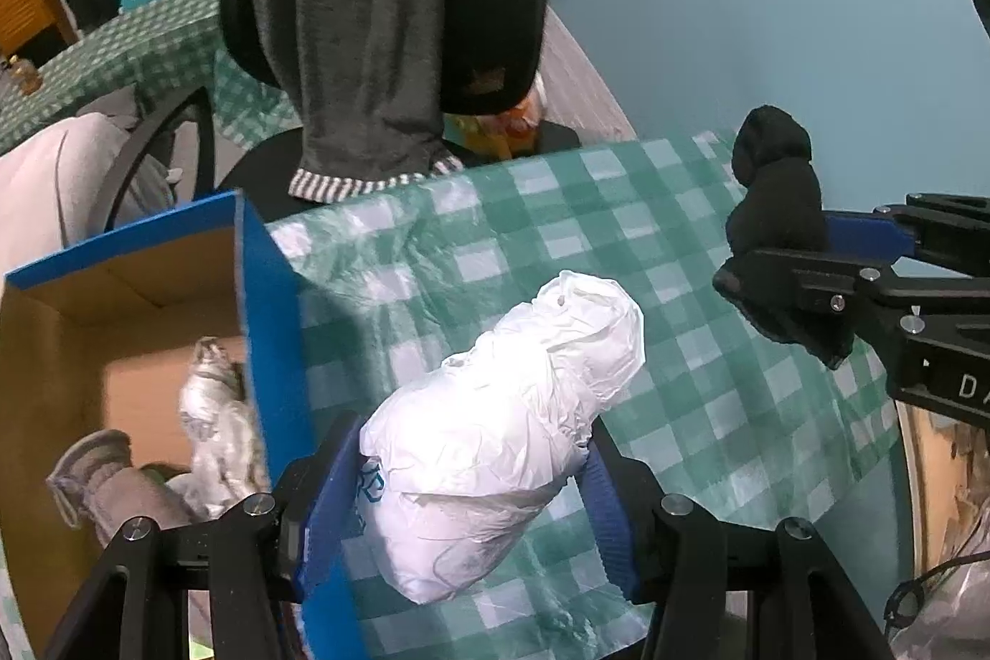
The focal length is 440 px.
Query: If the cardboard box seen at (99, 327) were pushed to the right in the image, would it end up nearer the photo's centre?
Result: yes
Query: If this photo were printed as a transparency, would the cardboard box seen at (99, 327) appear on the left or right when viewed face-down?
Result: right
